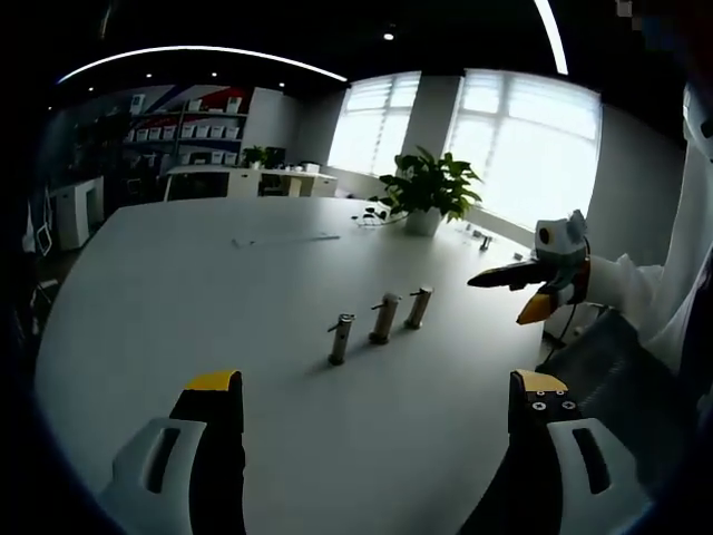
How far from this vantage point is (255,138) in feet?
13.753

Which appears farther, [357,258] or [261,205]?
[261,205]

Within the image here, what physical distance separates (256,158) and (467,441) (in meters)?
3.555

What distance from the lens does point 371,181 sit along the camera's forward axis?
136.02 inches

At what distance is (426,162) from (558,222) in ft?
2.325

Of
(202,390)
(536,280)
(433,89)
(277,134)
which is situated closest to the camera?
(202,390)

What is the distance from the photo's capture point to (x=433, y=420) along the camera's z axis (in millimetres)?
200

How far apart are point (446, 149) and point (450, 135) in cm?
20.6

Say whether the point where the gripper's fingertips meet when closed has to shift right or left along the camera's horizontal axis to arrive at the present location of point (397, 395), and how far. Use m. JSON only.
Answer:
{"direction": "right", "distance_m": 0.024}

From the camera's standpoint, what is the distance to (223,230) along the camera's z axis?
0.519 metres

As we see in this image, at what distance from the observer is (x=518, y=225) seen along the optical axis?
205.6 cm

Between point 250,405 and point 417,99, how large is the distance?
3.506 meters

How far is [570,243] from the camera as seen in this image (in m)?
0.224

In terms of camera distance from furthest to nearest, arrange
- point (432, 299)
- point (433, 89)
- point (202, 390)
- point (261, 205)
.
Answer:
point (433, 89), point (261, 205), point (432, 299), point (202, 390)

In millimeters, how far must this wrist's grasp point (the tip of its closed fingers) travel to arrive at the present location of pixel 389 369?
154

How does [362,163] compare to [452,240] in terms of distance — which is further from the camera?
[362,163]

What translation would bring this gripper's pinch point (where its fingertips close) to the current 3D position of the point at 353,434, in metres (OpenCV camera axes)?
(-0.019, 0.084, 0.058)

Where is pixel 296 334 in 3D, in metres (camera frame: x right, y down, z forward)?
(-0.092, 0.077, 0.275)

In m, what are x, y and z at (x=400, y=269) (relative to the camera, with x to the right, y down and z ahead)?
(0.069, -0.008, 0.549)

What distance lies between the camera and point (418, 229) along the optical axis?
915 mm

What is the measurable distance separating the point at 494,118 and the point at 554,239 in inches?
106.68

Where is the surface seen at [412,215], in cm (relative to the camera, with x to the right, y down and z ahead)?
(16.7, -22.9, 92.0)

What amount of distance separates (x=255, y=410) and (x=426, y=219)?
2.792 ft

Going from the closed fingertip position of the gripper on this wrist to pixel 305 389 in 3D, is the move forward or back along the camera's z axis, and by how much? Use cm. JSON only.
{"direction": "forward", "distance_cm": 9.1}

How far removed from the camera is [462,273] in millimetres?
634

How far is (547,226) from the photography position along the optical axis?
25.7cm

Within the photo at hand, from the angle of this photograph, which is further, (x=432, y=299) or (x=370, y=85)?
(x=370, y=85)
